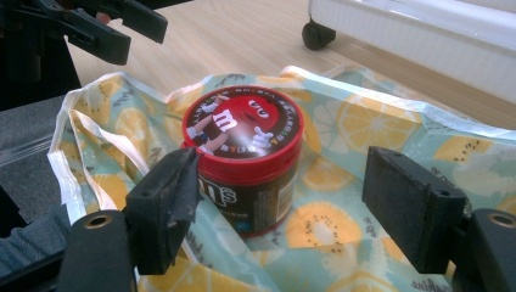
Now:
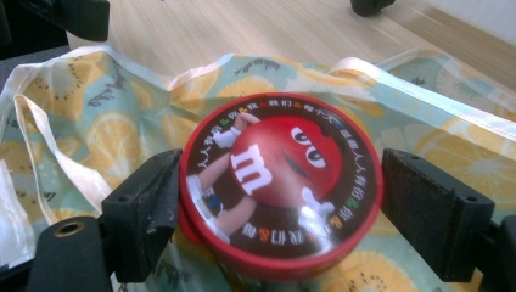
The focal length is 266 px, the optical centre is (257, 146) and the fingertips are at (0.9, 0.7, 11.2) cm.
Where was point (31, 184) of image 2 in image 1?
[78, 165]
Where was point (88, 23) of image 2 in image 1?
[116, 52]
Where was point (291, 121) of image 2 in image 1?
[249, 97]
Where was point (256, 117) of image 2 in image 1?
[227, 97]
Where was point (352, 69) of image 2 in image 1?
[290, 72]
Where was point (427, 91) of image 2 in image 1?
[338, 82]
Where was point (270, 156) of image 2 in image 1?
[236, 113]
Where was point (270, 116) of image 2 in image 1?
[236, 96]
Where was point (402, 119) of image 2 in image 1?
[322, 99]
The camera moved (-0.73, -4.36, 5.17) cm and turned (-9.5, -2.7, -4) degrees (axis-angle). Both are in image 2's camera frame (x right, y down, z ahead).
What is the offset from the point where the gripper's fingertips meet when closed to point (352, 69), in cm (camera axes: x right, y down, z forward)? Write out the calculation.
In image 1: (290, 72)
Lens distortion: small
Corrected for the turn = (290, 72) rotated by (9.5, 2.7, 4) degrees = (312, 24)
Parallax in y = 24 - 69 = -45 px
Pixels from centre = 24 - 146 = -122 px
Depth = (focal length * move down - pixels from centre * move ahead) / parallax = (266 * (-4.36) - (-122) * 5.17) / (-45) = (-1159.76 - (-630.74)) / (-45) = -529.02 / (-45) = 11.8 cm
Right of the camera = (x - centre x) * depth / focal length = (352 - 257) * 11.8 / 266 = 4.2 cm
Down from the camera = (y - centre y) * depth / focal length = (69 - 146) * 11.8 / 266 = -3.4 cm
From the fingertips = (right, down, depth) - fingertips = (4.2, -3.4, 11.8) - (0.9, 0.7, 11.2) = (3.3, -4.1, 0.6) cm
Would the fingertips close on that exact spot? no
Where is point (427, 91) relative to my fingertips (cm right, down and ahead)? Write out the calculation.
In image 1: (338, 82)
Lens distortion: small
Corrected for the turn = (338, 82) rotated by (9.5, 2.7, 4) degrees = (363, 38)
Parallax in x = 363 - 427 = -64 px
Pixels from centre = 363 - 257 = 106 px
Depth = (focal length * move right - pixels from centre * move ahead) / parallax = (266 * (-0.73) - 106 * 5.17) / (-64) = (-194.18 - 548.02) / (-64) = -742.2 / (-64) = 11.6 cm
Right of the camera = (x - centre x) * depth / focal length = (427 - 257) * 11.6 / 266 = 7.4 cm
Down from the camera = (y - centre y) * depth / focal length = (91 - 146) * 11.6 / 266 = -2.4 cm
From the fingertips = (right, down, depth) - fingertips = (7.4, -2.4, 11.6) - (0.9, 0.7, 11.2) = (6.5, -3.1, 0.4) cm
Would the fingertips close on that exact spot? no
